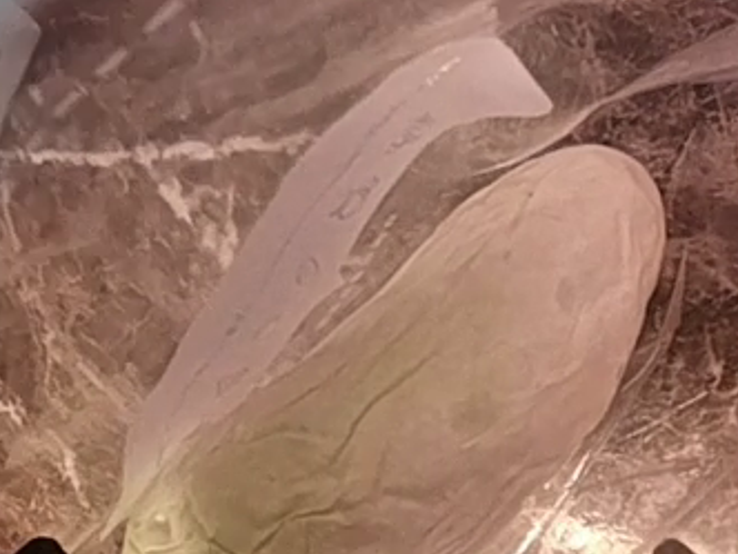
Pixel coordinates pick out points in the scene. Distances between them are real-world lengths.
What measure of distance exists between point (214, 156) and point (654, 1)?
0.141 meters

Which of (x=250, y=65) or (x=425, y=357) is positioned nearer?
(x=425, y=357)

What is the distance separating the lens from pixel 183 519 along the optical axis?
117mm

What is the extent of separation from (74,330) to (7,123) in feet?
0.324

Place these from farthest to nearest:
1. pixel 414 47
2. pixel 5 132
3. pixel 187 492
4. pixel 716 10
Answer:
1. pixel 5 132
2. pixel 414 47
3. pixel 716 10
4. pixel 187 492

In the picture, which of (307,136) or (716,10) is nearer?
(716,10)

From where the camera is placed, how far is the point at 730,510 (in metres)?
0.161

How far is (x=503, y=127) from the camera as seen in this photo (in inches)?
7.39

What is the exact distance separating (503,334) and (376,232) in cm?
8.6

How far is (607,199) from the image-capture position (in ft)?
0.452

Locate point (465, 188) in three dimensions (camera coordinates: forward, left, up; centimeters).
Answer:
(19.3, -2.5, 2.3)

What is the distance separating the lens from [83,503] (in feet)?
0.924

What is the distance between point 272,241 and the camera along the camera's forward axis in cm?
22.6

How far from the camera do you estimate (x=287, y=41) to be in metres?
0.222

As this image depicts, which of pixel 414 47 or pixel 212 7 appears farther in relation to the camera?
pixel 212 7

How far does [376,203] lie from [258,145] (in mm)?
46

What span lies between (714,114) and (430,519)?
0.111 m

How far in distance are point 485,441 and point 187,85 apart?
17.1cm

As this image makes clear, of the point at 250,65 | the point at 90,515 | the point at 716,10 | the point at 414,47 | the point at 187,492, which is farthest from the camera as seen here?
the point at 90,515

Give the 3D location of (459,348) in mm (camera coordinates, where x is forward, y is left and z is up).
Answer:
(125, -15, -12)

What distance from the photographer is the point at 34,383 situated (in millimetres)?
295

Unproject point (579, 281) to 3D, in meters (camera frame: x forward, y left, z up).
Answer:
(0.131, -0.037, -0.001)

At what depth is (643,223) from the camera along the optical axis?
5.54 inches
